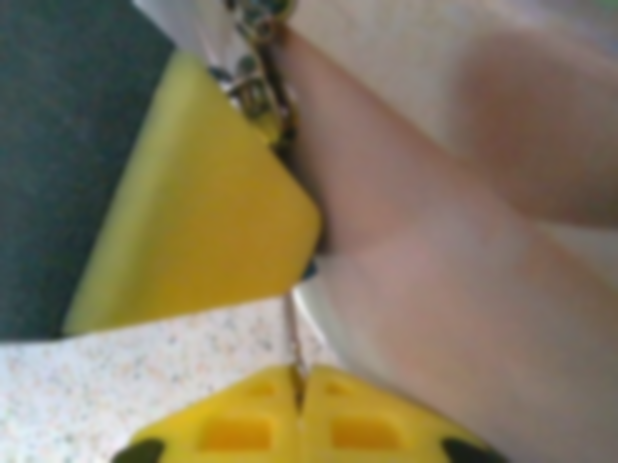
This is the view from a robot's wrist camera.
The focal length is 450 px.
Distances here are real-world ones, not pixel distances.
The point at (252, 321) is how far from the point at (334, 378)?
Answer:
0.114m
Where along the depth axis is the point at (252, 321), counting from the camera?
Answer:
0.194m
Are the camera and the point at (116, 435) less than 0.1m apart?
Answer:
No
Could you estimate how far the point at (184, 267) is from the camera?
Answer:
0.056m
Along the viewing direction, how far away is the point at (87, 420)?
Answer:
0.190m
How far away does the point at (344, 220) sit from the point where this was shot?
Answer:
0.071m
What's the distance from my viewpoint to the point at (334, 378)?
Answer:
0.084m
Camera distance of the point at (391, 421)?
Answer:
0.071m
